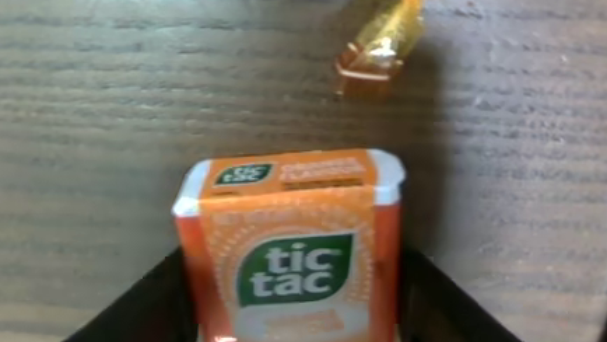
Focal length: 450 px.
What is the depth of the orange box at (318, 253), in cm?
7.6
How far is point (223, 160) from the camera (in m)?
0.086
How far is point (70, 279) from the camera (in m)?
0.094
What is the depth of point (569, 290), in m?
0.097
